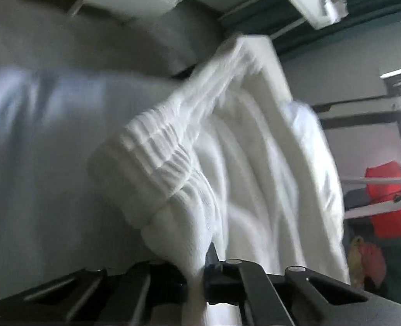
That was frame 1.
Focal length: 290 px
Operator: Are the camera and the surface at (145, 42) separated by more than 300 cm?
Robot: no
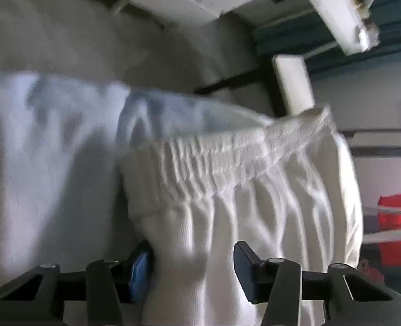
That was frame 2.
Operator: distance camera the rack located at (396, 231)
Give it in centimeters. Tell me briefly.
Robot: Somewhere near 103 cm.
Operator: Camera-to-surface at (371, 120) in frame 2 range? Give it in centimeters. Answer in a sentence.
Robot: That's 163 cm.
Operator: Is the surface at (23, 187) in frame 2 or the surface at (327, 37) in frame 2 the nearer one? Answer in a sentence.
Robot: That would be the surface at (23, 187) in frame 2.
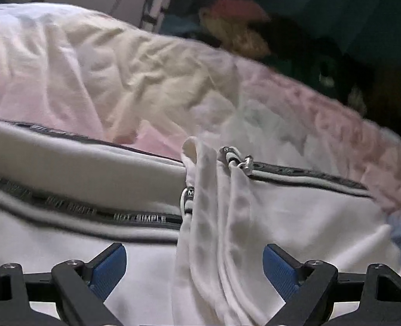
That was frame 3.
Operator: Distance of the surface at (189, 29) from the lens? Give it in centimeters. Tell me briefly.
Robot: Close to 113 cm.
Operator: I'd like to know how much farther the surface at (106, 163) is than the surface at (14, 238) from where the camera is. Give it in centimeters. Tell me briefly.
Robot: About 6 cm further away.
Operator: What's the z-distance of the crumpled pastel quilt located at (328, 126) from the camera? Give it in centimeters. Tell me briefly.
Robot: Somewhere near 51 cm.
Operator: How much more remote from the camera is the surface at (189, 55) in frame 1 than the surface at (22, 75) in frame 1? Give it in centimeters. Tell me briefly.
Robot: Roughly 137 cm farther from the camera.
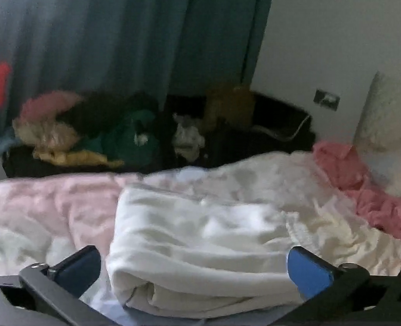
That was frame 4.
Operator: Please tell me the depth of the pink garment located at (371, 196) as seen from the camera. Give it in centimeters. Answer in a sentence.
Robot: That's 86 cm.
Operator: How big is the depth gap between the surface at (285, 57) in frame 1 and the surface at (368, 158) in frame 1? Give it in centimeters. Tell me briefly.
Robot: Roughly 25 cm.
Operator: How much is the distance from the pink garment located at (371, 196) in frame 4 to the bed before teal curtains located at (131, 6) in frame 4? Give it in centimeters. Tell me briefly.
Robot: Just about 143 cm.
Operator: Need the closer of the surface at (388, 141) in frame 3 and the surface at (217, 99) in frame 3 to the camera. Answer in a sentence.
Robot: The nearer one is the surface at (217, 99) in frame 3.
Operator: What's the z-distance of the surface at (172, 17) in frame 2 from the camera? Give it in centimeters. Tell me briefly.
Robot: Maybe 114 cm.
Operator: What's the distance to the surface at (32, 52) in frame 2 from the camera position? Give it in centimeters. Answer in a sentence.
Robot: The depth is 77 cm.
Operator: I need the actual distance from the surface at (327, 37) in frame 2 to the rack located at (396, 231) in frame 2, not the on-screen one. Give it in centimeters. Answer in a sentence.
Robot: I'd say 127 cm.
